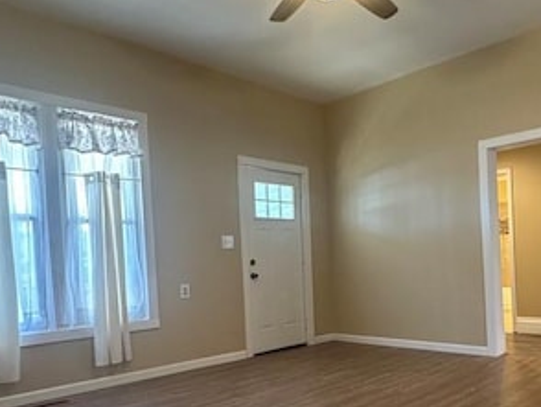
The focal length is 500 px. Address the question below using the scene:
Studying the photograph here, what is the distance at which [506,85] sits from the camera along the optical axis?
14.5 ft

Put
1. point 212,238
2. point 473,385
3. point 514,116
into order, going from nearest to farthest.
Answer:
point 473,385, point 514,116, point 212,238

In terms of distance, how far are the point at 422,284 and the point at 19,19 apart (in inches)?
163

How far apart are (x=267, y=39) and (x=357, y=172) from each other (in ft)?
6.30

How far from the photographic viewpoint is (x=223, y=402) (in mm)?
3519

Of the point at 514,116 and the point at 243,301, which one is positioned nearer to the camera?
the point at 514,116

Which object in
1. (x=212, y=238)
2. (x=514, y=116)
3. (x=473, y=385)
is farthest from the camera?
(x=212, y=238)

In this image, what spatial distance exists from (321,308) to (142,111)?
115 inches

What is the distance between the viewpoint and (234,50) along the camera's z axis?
491cm

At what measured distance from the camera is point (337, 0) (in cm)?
393

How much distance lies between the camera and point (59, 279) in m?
4.19

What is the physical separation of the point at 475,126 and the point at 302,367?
283 centimetres

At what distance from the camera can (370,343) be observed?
5525mm

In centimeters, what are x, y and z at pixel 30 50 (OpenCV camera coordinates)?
(-176, -111, 435)

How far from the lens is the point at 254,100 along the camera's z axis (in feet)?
18.8

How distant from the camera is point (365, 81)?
5626 millimetres

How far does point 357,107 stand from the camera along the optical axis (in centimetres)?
593

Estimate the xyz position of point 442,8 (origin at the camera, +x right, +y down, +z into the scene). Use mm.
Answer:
(1371, -1499, 3955)

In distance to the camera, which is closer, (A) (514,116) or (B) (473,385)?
(B) (473,385)

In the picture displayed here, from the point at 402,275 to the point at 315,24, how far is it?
2632 mm

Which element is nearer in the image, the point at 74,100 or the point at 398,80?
the point at 74,100

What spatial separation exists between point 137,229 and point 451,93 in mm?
3255

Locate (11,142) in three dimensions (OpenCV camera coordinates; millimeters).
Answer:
(-1844, -399, 4140)
